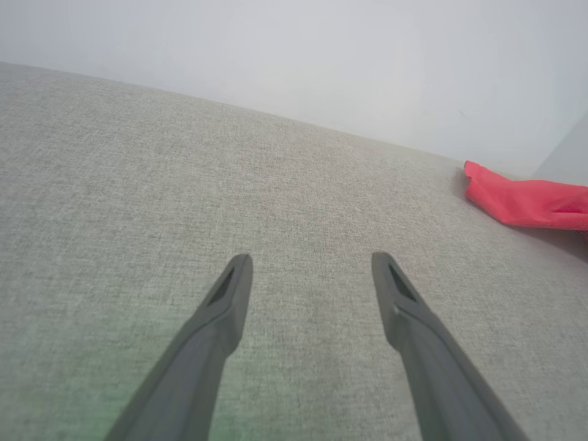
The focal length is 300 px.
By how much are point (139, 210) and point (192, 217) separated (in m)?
0.026

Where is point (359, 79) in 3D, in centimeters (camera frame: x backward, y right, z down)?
(-44.7, 9.9, -21.6)

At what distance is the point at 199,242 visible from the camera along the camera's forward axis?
151 mm

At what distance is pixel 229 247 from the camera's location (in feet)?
0.500

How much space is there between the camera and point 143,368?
11.0cm

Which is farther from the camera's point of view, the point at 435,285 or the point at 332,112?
the point at 332,112

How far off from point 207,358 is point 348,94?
0.467 metres

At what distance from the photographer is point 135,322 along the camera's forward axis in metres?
0.120

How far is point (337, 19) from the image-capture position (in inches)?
15.25

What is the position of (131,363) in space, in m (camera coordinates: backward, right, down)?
(-0.110, -0.058, 0.051)

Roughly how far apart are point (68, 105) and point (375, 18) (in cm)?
37.3

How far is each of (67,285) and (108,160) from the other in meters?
0.085

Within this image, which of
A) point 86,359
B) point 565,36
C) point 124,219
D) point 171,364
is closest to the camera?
point 171,364

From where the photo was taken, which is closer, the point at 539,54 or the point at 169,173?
the point at 169,173

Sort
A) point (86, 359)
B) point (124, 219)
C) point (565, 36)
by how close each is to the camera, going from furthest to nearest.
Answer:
point (565, 36) > point (124, 219) > point (86, 359)

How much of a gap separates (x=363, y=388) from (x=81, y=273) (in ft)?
0.409

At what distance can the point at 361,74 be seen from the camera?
442 mm

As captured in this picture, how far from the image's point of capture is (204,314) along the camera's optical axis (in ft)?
0.258

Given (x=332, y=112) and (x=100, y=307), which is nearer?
(x=100, y=307)

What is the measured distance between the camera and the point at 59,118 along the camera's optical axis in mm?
203

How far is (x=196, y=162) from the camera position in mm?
195

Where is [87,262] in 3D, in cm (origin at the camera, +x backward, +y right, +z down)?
(-13.4, -8.8, 1.8)

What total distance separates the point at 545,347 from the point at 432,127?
450 mm
